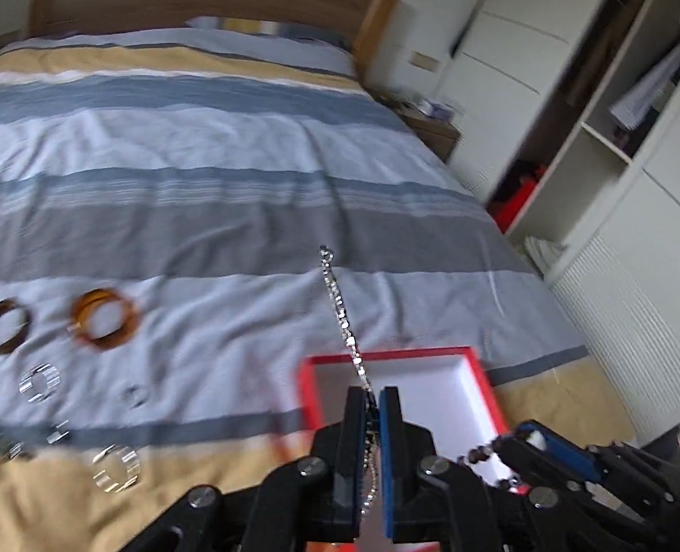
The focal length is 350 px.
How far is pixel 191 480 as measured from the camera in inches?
9.72

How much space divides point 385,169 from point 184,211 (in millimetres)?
449

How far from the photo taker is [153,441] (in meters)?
0.26

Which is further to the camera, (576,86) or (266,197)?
(576,86)

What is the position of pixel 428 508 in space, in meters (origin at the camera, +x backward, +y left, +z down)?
(-0.065, -0.019, 0.052)

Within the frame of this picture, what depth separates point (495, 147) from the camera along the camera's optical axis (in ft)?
4.86

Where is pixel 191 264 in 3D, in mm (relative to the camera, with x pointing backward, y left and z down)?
(-414, 185, -17)

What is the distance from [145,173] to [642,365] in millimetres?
1457

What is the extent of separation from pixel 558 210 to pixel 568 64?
71.3 centimetres

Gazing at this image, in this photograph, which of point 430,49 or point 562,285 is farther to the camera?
point 430,49

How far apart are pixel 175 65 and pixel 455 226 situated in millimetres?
1081

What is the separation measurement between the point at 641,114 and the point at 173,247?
1442mm

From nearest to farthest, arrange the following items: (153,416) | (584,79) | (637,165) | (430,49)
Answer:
(153,416) → (637,165) → (584,79) → (430,49)

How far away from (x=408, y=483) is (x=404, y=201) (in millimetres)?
643

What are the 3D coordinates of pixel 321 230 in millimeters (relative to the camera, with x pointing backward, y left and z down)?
(-525, 29, -69)

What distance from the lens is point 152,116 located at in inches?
26.96

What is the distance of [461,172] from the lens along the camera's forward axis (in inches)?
67.67

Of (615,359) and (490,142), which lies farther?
(490,142)

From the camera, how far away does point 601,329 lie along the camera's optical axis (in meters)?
1.00

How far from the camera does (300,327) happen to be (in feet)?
1.29

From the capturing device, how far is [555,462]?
0.13 m

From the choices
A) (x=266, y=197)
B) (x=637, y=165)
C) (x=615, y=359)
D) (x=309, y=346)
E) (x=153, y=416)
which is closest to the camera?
(x=153, y=416)

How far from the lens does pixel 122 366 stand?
11.83 inches
